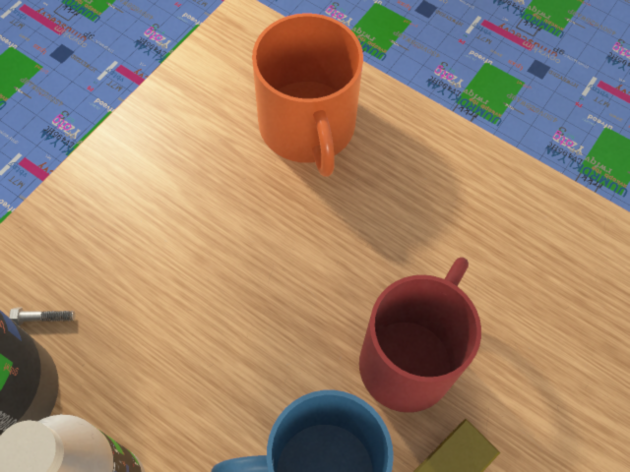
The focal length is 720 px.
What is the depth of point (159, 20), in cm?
157.3
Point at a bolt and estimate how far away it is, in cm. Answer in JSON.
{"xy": [39, 316], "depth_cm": 53.6}
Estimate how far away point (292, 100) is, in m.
0.530
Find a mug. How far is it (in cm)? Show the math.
Location: (307, 72)
Opposite edges: (295, 161), (313, 14)
Apparent size = √((313 - 295)² + (161 - 14)²) = 148 px
True size ≈ 11.8 cm
Distance from the camera = focal length · true size / apparent size = 720 · 11.8 / 148 = 57.4 cm
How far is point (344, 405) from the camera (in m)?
0.445
